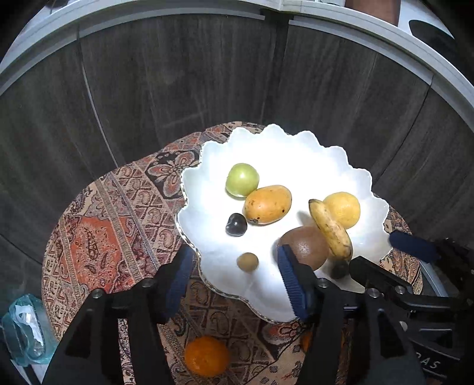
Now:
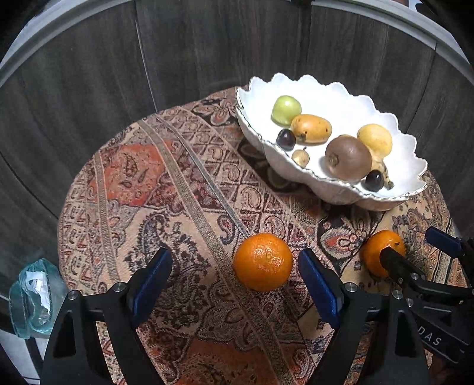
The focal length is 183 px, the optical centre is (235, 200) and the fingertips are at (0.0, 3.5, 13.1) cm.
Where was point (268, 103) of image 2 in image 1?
[223, 173]
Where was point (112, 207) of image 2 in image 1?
[83, 292]
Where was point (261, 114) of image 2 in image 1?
[212, 190]
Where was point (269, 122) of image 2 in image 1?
[224, 196]
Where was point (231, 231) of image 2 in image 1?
[182, 325]
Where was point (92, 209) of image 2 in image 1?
[67, 289]
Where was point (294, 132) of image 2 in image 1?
[246, 217]
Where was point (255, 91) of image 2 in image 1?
[207, 161]
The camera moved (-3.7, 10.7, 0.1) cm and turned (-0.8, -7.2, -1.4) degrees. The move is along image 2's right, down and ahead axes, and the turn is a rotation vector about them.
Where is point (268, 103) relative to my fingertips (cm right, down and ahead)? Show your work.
Match in image 1: (223, 173)
Lens distortion: too large to triangulate
Estimated depth ≈ 25.1 cm
Right of the camera ≈ 5.2 cm
Down from the camera ≈ -15.0 cm
Offset = (right, down, depth) − fingertips = (5.2, -15.0, 25.1) − (0.0, 3.5, 13.1) = (5.2, -18.5, 12.0) cm
Is that point where the fingertips would close? no
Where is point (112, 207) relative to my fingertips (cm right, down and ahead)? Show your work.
Match in image 1: (83, 292)
Lens distortion: too large to triangulate
Estimated depth ≈ 18.1 cm
Right of the camera ≈ -14.6 cm
Down from the camera ≈ 0.8 cm
Offset = (right, down, depth) − fingertips = (-14.6, 0.8, 18.1) − (0.0, 3.5, 13.1) = (-14.6, -2.7, 5.0) cm
Is that point where the fingertips would close? no
